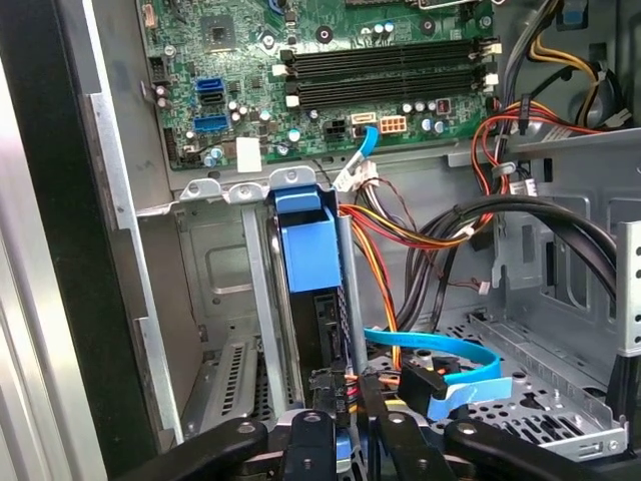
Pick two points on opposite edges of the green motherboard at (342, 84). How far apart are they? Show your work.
True span ≈ 23.6 cm
Edge pixels: (153, 84), (484, 84)
Span in the image = 484 - 153 = 331 px
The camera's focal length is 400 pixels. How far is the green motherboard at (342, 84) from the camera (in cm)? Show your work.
Depth = focal length * true span / span in the image = 400 * 23.6 / 331 = 28.5 cm
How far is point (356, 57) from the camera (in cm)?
28.3
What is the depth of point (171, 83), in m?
0.27
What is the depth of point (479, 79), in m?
0.29
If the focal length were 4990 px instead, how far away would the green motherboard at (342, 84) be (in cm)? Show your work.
Depth = focal length * true span / span in the image = 4990 * 23.6 / 331 = 355.8 cm
